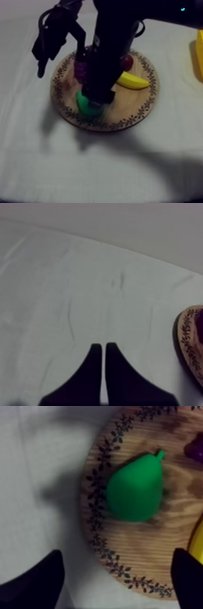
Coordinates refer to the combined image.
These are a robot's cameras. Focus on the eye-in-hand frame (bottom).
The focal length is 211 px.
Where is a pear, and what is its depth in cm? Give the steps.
Pixel: (136, 487)
Endpoints: (106, 483), (162, 486)
Size in the image = sqrt((162 - 106)^2 + (486 - 483)^2) = 56 px
True size ≈ 6.0 cm
Depth = focal length * true size / size in the image = 211 * 6.0 / 56 = 22.6 cm
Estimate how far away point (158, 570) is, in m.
0.284
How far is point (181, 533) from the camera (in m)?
0.282
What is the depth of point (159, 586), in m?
0.285
